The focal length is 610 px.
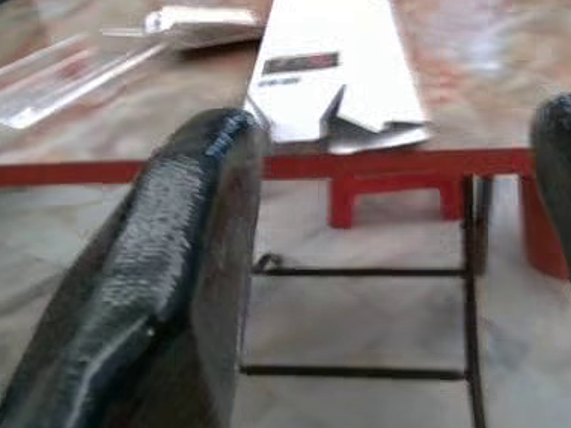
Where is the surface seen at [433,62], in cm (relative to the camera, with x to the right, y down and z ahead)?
(11.0, -11.3, 44.0)

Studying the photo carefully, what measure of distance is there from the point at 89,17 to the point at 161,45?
0.189 metres

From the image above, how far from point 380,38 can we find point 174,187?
1.337 ft

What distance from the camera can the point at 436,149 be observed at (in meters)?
0.332

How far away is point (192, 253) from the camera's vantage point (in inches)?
2.42

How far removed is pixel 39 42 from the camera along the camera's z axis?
0.615 meters

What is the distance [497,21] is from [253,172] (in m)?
0.476

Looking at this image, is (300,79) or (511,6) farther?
(511,6)

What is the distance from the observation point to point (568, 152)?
8.0 cm

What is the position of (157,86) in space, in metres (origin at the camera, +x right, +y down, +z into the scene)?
(-0.098, -0.098, 0.470)

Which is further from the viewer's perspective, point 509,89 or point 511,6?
point 511,6

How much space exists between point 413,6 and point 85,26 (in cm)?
34.4

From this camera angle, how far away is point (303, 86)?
35.6 centimetres

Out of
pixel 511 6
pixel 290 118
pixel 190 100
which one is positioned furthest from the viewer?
pixel 511 6

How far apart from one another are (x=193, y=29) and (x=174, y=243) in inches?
18.60

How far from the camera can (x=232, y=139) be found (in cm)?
8.1

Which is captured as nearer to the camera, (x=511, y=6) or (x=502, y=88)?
(x=502, y=88)

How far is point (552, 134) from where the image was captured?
0.086 metres

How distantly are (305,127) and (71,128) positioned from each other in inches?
7.25

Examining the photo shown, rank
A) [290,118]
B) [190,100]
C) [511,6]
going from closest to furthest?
1. [290,118]
2. [190,100]
3. [511,6]

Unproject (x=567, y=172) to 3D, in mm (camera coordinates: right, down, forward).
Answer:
(39, -6, 81)

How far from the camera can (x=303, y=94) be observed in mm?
346

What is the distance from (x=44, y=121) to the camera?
0.443 m
